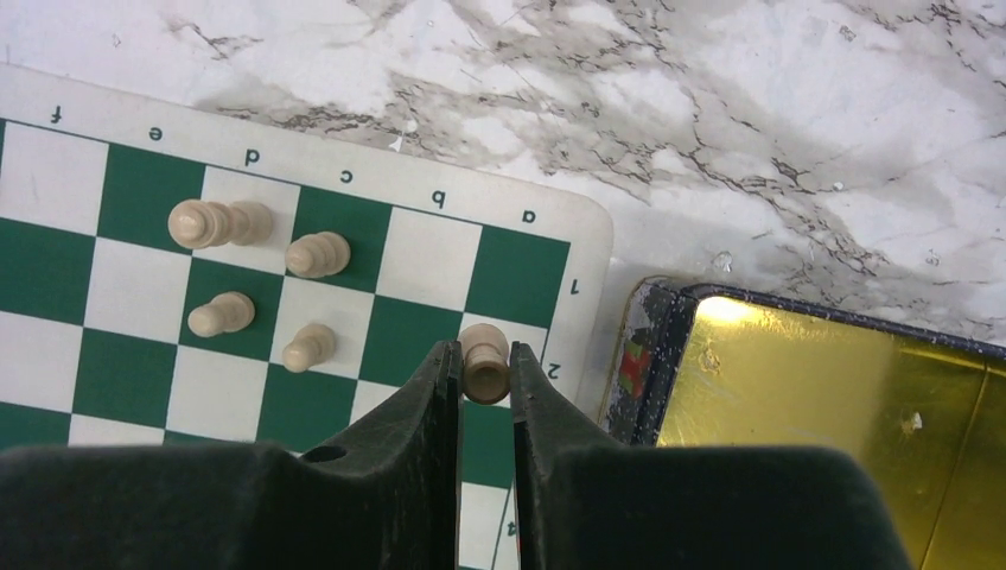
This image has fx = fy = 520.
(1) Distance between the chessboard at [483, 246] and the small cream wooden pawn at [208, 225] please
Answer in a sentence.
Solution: The chessboard at [483, 246] and the small cream wooden pawn at [208, 225] sit about 9.9 cm from each other.
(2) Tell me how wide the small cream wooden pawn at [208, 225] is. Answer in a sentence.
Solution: The width of the small cream wooden pawn at [208, 225] is 1.4 cm.
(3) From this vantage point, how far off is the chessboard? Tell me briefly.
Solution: The chessboard is at a depth of 21.3 cm.
